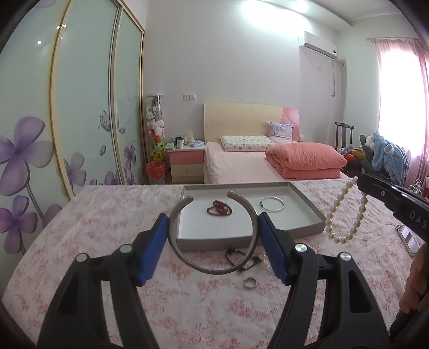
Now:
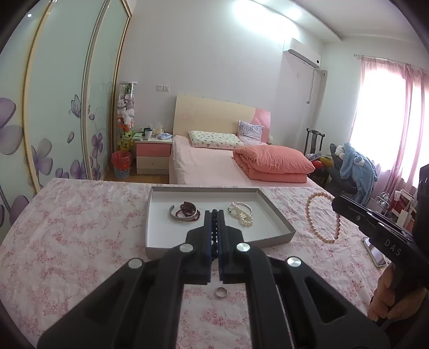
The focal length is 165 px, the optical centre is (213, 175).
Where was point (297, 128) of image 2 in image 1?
[326, 123]
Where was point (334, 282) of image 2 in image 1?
[368, 272]
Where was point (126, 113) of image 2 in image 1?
[156, 124]
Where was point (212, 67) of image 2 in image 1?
[234, 71]
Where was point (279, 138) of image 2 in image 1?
[310, 135]
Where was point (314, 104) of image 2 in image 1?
[339, 96]
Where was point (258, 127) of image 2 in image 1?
[287, 126]
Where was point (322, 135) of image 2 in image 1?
[351, 128]
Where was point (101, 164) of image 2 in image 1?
[135, 174]
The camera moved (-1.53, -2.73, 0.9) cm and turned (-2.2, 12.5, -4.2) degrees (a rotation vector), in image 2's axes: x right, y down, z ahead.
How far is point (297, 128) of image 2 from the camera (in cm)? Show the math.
Match in image 1: (326, 123)
Lens distortion: too large to triangulate
Depth ≈ 275.6 cm
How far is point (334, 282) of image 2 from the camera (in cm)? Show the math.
Match in image 1: (368, 272)
Lens distortion: too large to triangulate
Depth ≈ 22.9 cm
